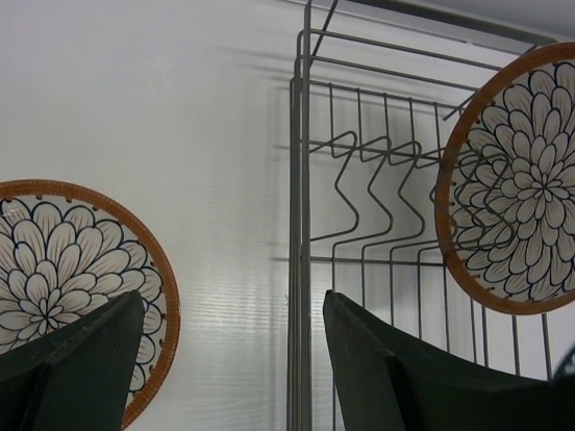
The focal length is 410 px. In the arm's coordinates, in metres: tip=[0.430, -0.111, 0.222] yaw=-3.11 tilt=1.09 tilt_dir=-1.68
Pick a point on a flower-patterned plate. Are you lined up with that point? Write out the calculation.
Flower-patterned plate: pixel (508, 176)
Spot straight below the gripper: (178, 318)
Error right in the picture ~ 0.254 m
Error up in the picture ~ 0.112 m
Picture right, in the arm's axes = (cos(yaw), sin(yaw)) = (cos(-3.11), sin(-3.11)) = (-1.000, -0.032)
Picture up, in the arm's axes = (-sin(yaw), cos(yaw)) = (0.032, -1.000)
Move = error right * picture right + error up * picture up = 0.254 * (-1.000, -0.032) + 0.112 * (0.032, -1.000) = (-0.250, -0.120) m
Goal = tip + move = (0.430, -0.111) + (-0.250, -0.120) = (0.180, -0.231) m
Length of the move = sqrt((-0.250)**2 + (-0.120)**2) = 0.277 m
Lined up (within 0.02 m)? 0.277 >= 0.02, so no
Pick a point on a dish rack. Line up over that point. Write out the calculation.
Dish rack: pixel (367, 137)
Spot straight below the gripper: (178, 318)
Error right in the picture ~ 0.190 m
Error up in the picture ~ 0.186 m
Picture right, in the arm's axes = (cos(yaw), sin(yaw)) = (cos(-3.11), sin(-3.11)) = (-1.000, -0.032)
Picture up, in the arm's axes = (-sin(yaw), cos(yaw)) = (0.032, -1.000)
Move = error right * picture right + error up * picture up = 0.190 * (-1.000, -0.032) + 0.186 * (0.032, -1.000) = (-0.184, -0.192) m
Goal = tip + move = (0.430, -0.111) + (-0.184, -0.192) = (0.246, -0.303) m
Length of the move = sqrt((-0.184)**2 + (-0.192)**2) = 0.266 m
Lined up to begin with (within 0.02 m)? 0.266 >= 0.02, so no
